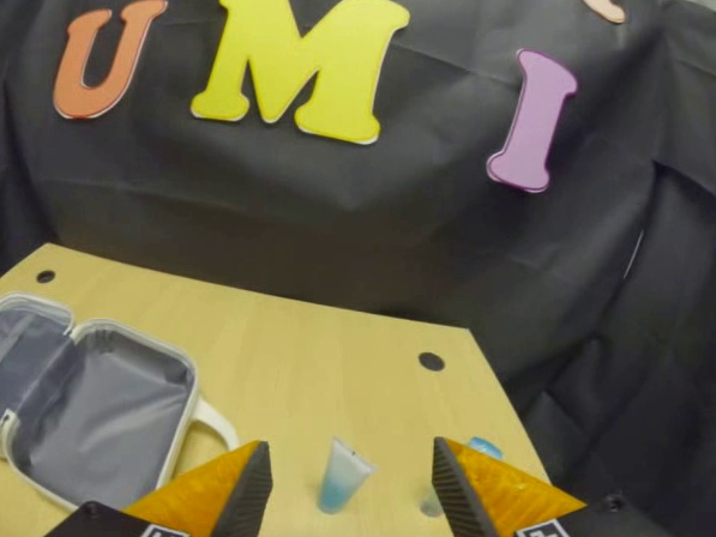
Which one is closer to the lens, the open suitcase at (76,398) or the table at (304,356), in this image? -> the open suitcase
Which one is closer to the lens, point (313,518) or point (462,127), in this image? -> point (313,518)
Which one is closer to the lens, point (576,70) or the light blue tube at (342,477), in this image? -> the light blue tube at (342,477)
